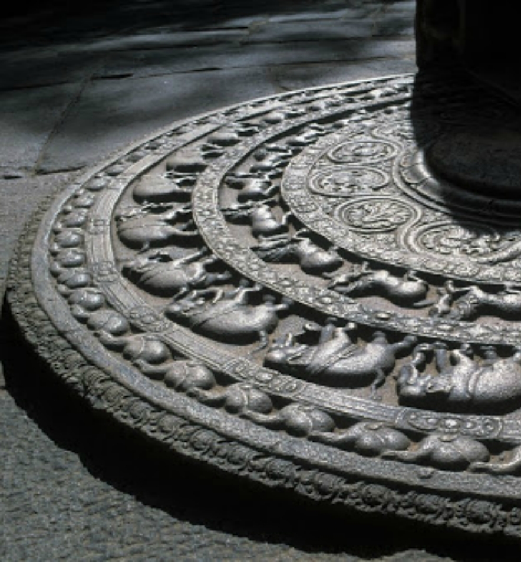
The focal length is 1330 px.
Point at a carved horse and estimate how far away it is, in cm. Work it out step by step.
Pixel: (338, 357)
Edge pixels: (264, 358), (408, 348)
Span in the image = sqrt((408 - 264)^2 + (358 - 348)^2) = 144 px
Real span ≈ 25.0 cm
Depth = focal length * real span / span in the image = 1330 * 25.0 / 144 = 230.9 cm
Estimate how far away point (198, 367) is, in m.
2.31
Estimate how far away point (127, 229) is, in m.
2.88
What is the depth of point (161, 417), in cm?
219.5
